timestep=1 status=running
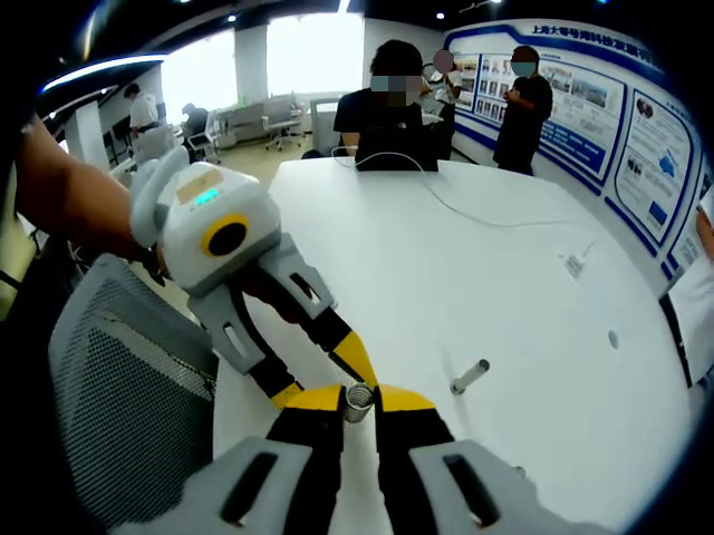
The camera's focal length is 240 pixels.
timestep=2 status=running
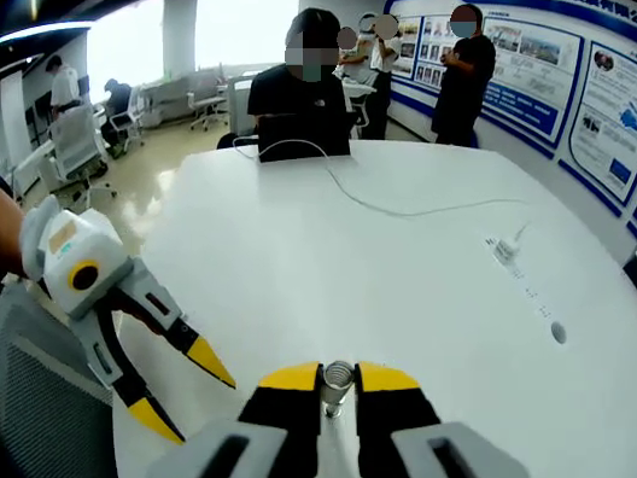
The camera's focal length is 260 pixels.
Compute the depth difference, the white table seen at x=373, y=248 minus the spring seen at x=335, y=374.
Around 0.252 metres, I think.
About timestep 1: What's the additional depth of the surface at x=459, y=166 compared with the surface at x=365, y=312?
0.388 metres.
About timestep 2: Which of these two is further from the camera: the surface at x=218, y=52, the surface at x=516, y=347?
The surface at x=218, y=52 is farther.
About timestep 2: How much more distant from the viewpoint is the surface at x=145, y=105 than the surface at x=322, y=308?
That's about 2.805 metres.
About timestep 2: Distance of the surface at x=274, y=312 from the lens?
It's roughly 0.279 metres from the lens.
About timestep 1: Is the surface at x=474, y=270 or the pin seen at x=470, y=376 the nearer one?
The pin seen at x=470, y=376 is the nearer one.
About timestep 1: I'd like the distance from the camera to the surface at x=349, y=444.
I'd estimate 0.164 metres.
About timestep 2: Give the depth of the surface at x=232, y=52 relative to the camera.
I'd estimate 3.115 metres.
